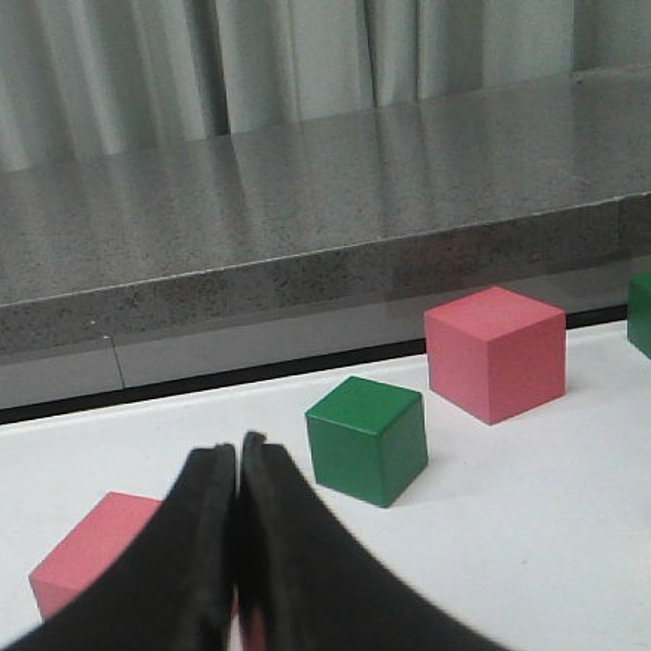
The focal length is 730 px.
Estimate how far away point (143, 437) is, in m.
0.508
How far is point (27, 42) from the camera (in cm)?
101.0
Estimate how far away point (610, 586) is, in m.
0.333
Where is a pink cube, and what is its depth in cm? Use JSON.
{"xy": [495, 341], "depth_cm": 43.5}
